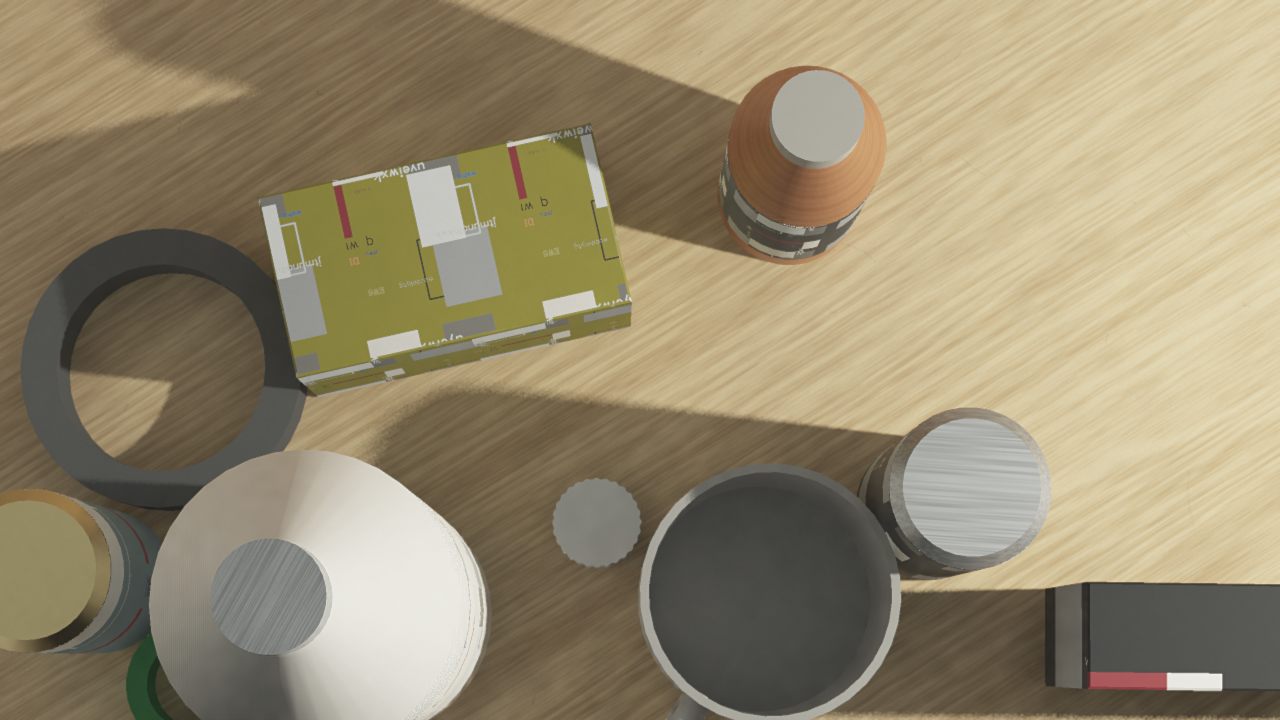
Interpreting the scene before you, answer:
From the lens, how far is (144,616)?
0.977 metres

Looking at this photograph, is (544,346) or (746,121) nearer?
(746,121)

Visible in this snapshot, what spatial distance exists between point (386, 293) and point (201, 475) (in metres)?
0.106

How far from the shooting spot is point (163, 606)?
777 millimetres

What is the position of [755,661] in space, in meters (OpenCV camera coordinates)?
(0.043, 0.111, 1.015)

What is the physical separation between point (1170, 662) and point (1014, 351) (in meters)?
0.154

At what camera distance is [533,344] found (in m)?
1.017

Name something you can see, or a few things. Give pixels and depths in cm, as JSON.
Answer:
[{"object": "bottle", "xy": [316, 596], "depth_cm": 71.1}]

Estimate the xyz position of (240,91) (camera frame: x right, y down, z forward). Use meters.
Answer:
(-0.151, -0.102, 1.041)

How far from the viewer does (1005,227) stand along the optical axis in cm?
103.8

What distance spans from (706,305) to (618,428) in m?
0.057

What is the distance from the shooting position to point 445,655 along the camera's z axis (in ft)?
2.583

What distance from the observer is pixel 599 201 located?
96.2cm

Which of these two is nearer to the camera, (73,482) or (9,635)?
(9,635)

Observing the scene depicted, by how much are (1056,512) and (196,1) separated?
37.8cm

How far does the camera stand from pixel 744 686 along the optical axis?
101.4 centimetres

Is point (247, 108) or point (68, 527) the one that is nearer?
point (68, 527)

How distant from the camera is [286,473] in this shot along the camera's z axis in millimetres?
778
